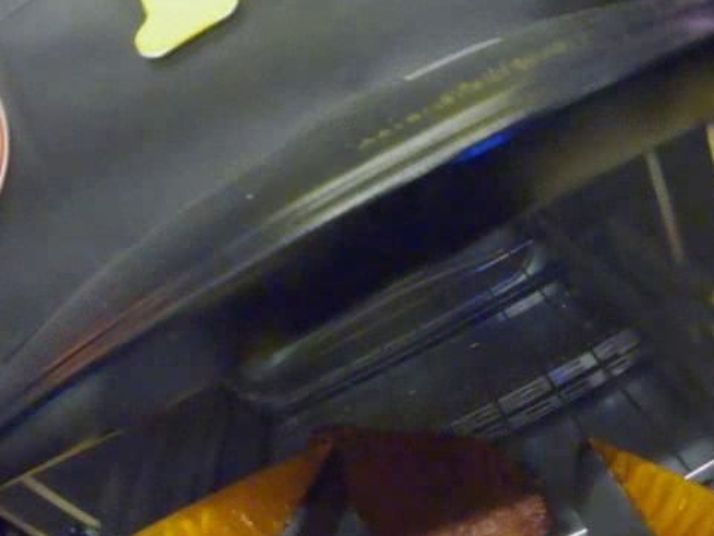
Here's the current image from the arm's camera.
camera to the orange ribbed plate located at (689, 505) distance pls 0.082 m
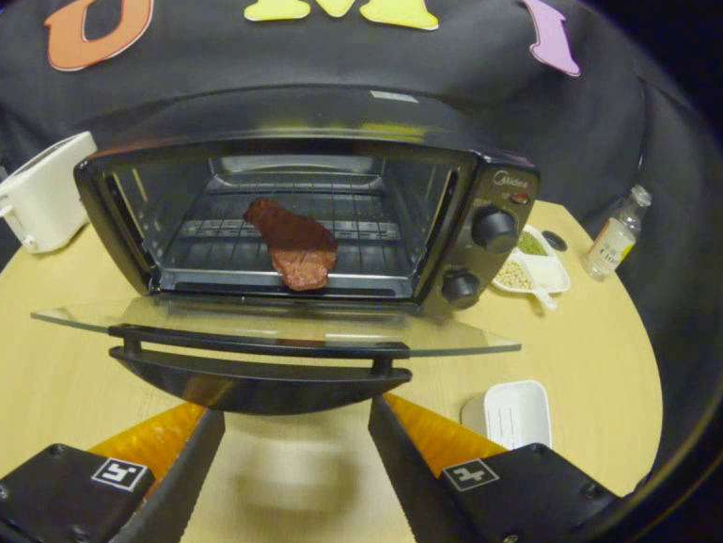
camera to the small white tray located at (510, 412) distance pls 0.226 m
